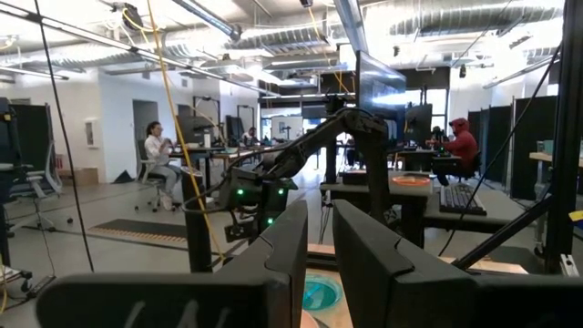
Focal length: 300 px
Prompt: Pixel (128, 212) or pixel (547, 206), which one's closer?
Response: pixel (547, 206)

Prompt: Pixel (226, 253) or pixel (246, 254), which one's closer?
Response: pixel (246, 254)

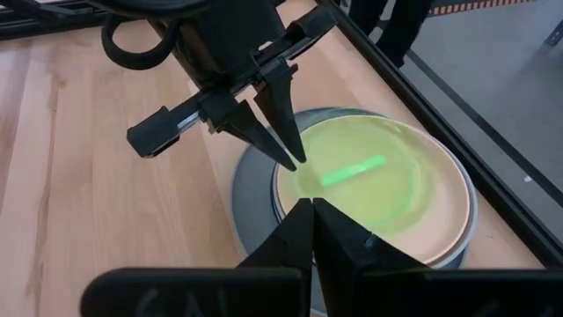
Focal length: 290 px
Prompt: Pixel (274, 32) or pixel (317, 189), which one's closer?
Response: pixel (274, 32)

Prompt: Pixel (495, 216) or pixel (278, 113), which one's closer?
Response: pixel (278, 113)

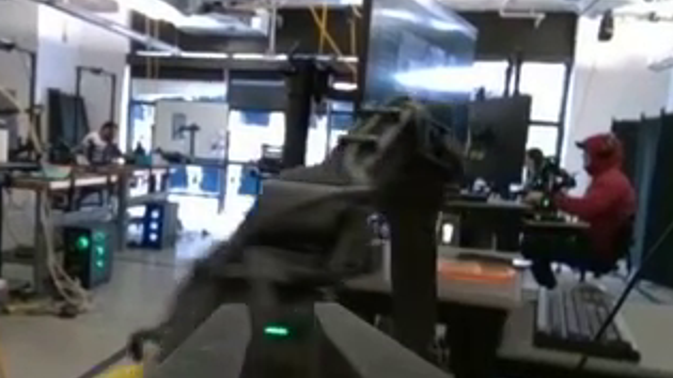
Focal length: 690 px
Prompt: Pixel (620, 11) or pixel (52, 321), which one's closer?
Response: pixel (52, 321)

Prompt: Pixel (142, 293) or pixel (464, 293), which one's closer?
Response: pixel (464, 293)

